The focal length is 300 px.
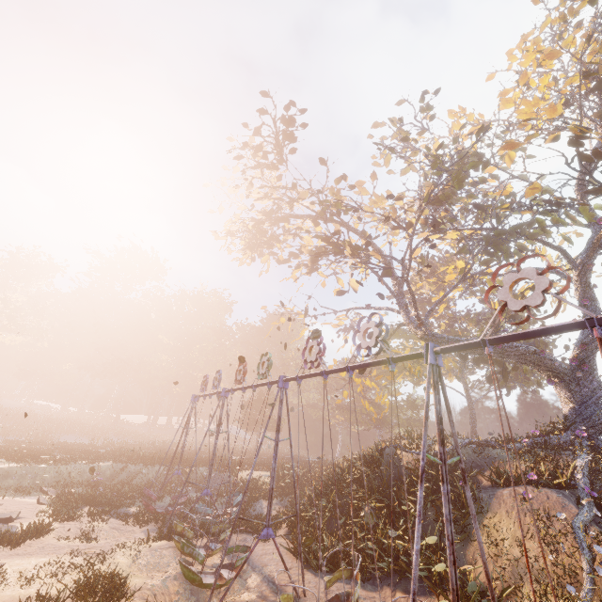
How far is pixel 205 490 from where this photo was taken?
44.5 feet

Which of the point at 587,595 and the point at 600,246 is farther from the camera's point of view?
the point at 600,246

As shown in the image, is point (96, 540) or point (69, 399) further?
point (69, 399)

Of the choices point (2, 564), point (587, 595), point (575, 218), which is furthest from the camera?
point (575, 218)

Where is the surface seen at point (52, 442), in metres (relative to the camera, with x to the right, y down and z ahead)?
(-27.46, 15.62, 33.22)

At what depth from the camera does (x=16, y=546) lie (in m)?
10.4

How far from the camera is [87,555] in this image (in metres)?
10.2

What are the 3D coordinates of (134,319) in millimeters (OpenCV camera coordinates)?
(-38377, 4216, 69188)

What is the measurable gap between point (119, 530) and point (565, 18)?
1733 inches

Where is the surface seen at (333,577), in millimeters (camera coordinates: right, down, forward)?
(894, 7603, 8289)

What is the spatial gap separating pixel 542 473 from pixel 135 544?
1657 cm

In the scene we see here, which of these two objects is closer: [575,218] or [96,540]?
[96,540]

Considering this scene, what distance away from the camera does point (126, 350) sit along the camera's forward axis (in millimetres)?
60531

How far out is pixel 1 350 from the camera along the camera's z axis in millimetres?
71500

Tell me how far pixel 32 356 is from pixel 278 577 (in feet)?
242

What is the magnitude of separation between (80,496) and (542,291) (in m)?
23.4

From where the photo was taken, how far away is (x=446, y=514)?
191 inches

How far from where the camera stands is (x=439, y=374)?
588 cm

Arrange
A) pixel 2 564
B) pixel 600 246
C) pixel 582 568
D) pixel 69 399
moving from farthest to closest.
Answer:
pixel 69 399 → pixel 600 246 → pixel 2 564 → pixel 582 568

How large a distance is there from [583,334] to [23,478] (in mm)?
33632

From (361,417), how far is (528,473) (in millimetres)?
38474

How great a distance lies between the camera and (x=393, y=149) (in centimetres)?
1562

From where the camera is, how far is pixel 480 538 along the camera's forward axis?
509 cm
